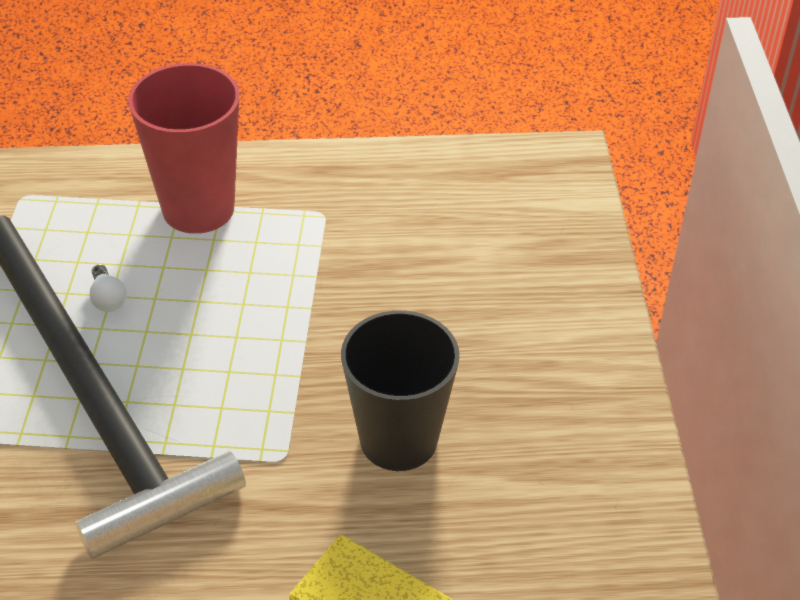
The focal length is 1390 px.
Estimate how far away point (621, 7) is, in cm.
288.6
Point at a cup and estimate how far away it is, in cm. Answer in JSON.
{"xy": [399, 369], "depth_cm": 95.9}
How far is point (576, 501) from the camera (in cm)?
93.5
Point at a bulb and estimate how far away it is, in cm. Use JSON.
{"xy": [106, 290], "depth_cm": 102.9}
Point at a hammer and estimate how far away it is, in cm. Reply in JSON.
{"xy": [111, 421], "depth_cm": 94.4}
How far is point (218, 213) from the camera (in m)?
1.099
